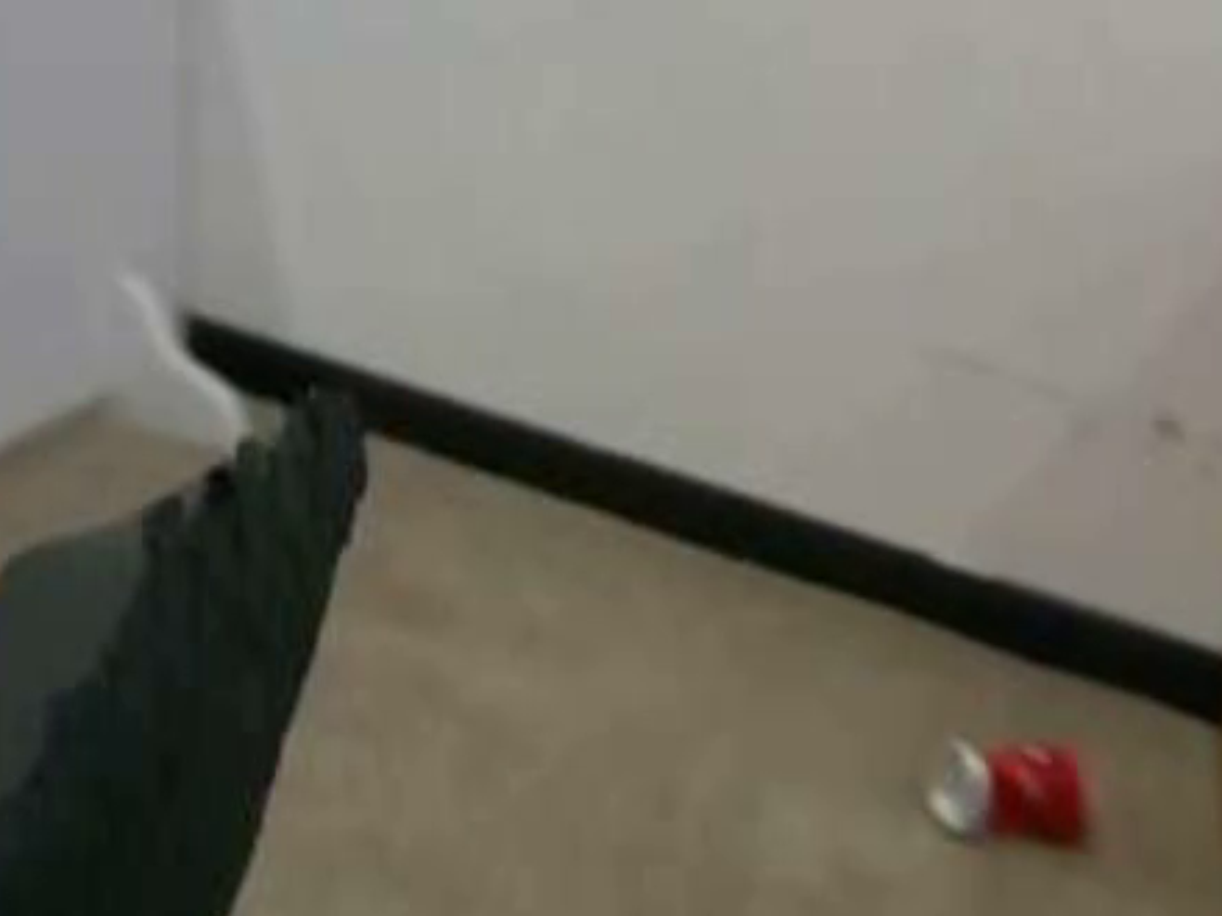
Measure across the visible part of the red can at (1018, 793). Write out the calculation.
Actual span ≈ 12.0 cm
Opposite edges: (928, 791), (1084, 795)
Apparent span = √((1084 - 928)² + (795 - 791)²) = 156 px
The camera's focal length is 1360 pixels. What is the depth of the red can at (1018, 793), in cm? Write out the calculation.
Depth = focal length × actual span / apparent span = 1360 × 12.0 / 156 = 104.6 cm
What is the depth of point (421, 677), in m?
1.05
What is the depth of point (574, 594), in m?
1.19
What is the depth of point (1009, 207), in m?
1.19
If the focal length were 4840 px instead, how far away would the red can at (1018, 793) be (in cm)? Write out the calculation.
Depth = focal length × actual span / apparent span = 4840 × 12.0 / 156 = 372.3 cm
